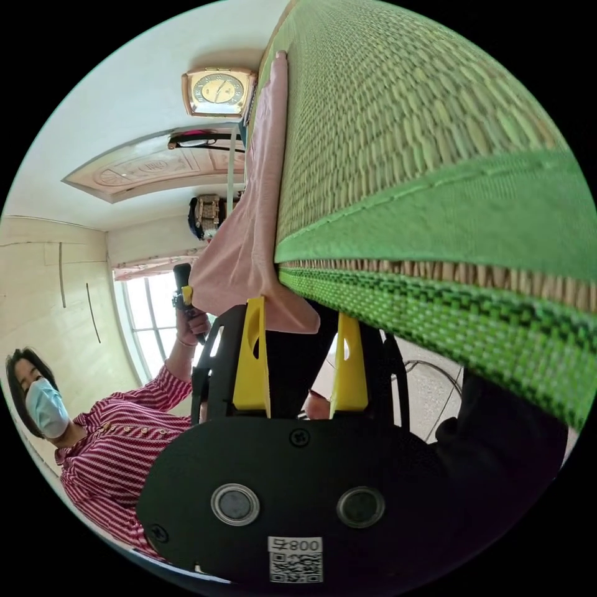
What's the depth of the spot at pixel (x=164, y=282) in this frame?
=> 2.67 m
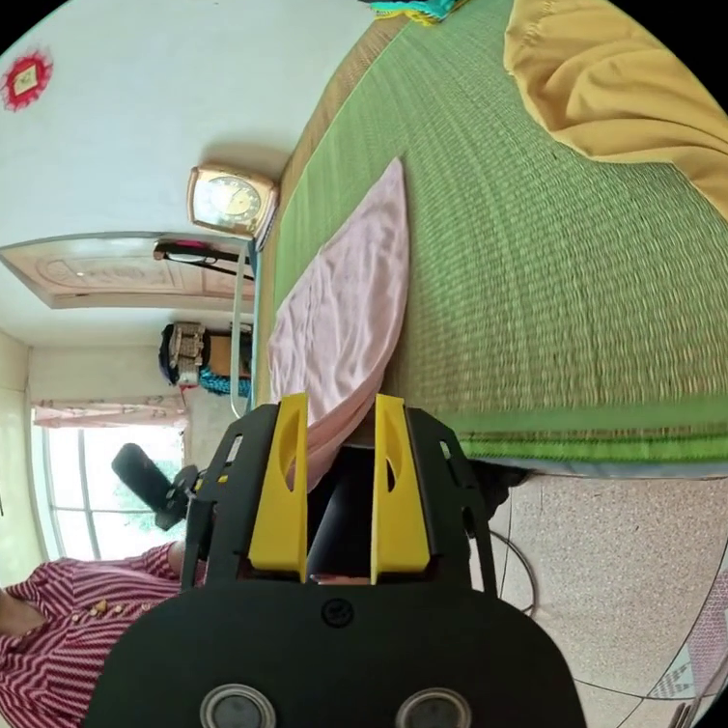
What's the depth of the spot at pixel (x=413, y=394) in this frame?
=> 0.26 m
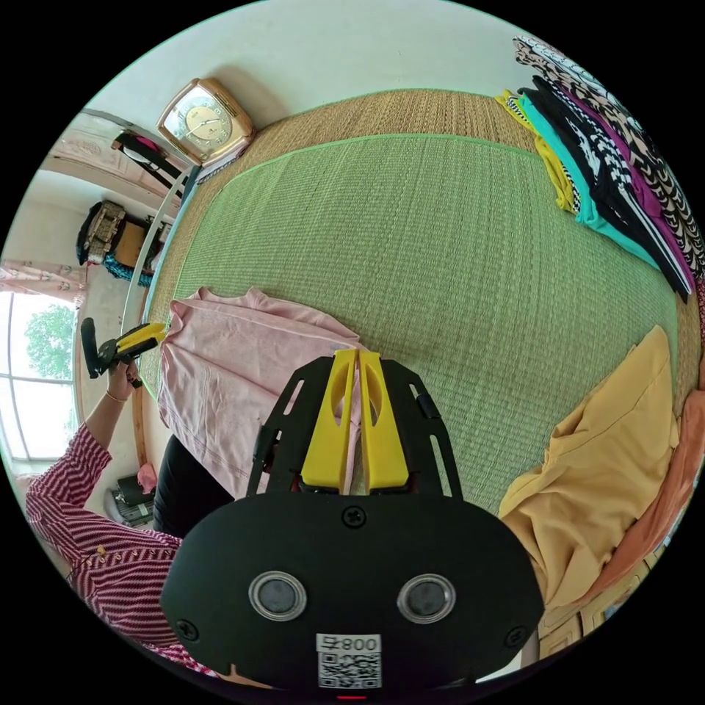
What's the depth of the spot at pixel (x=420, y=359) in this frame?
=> 0.23 m
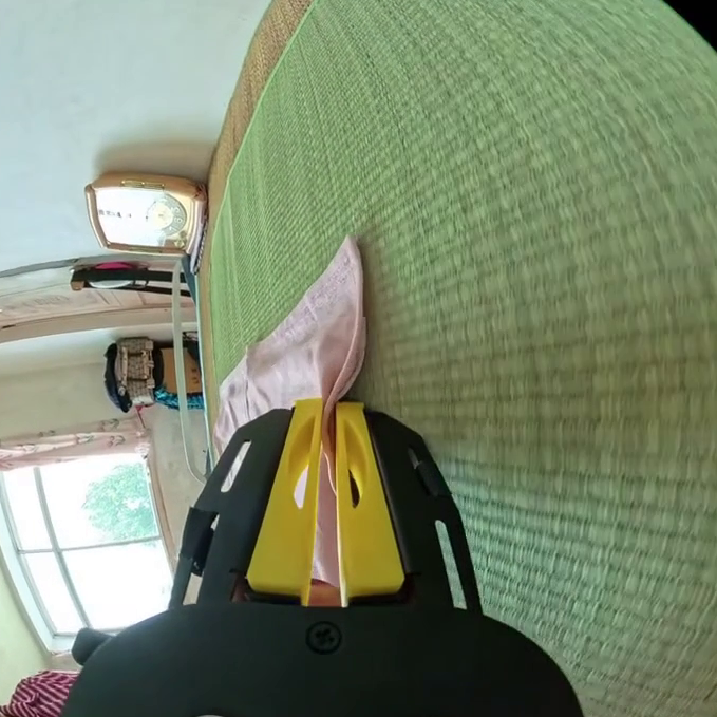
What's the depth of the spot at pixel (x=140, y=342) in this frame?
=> 1.97 m
